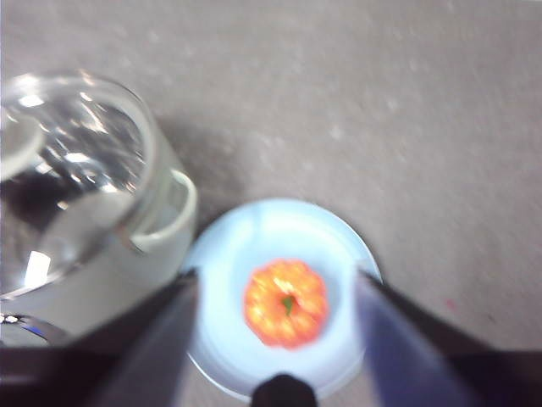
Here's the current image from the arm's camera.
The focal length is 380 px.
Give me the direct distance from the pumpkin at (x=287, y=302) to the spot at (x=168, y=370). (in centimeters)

~23.7 centimeters

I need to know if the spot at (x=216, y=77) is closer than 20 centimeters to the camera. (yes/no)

No

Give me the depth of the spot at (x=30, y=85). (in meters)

~0.376 meters

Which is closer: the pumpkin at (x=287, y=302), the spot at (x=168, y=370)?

The spot at (x=168, y=370)

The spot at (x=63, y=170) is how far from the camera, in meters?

~0.433 meters

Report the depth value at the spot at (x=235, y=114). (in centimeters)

~53.4 centimeters

